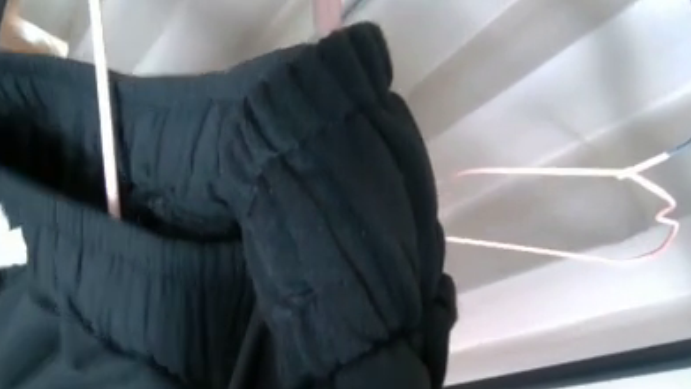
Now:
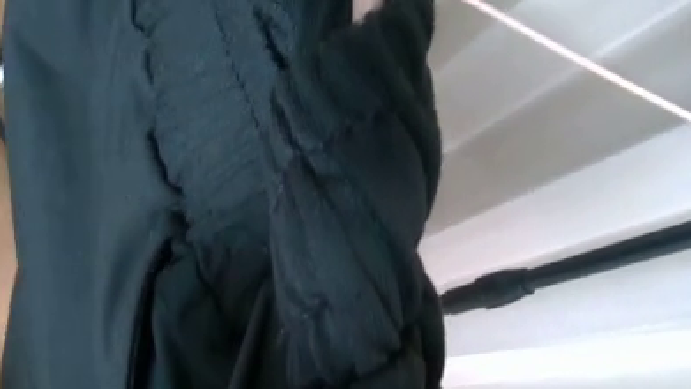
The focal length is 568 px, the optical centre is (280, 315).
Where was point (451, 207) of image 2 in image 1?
hidden
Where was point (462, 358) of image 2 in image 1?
out of view
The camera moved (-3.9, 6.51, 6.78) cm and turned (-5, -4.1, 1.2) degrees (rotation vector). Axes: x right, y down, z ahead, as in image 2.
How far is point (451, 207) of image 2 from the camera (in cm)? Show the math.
In image 1: hidden, so can't triangulate
Estimated depth: about 94.0 cm
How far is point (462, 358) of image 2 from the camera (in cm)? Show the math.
In image 1: out of view, so can't triangulate
Estimated depth: about 107.7 cm
